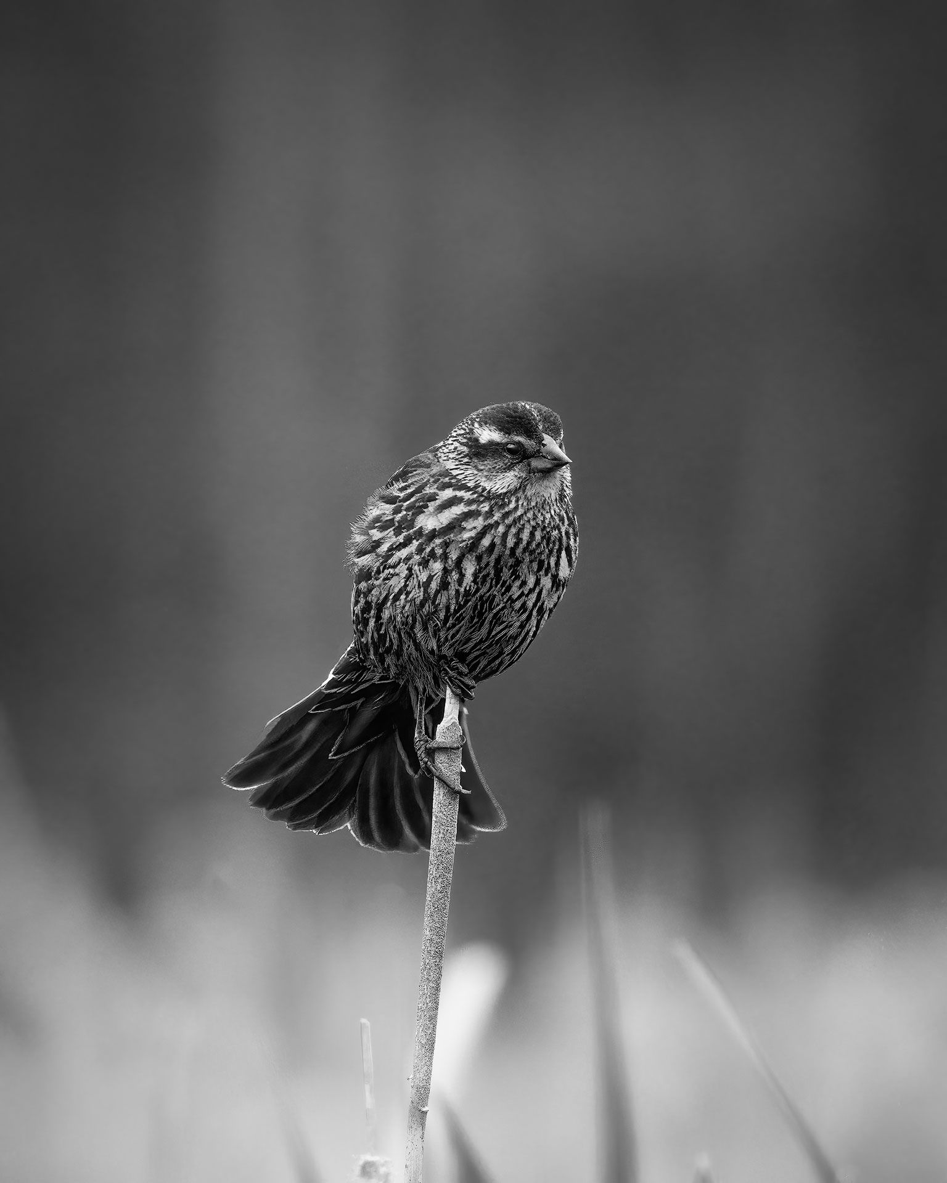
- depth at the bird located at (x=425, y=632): 67 cm
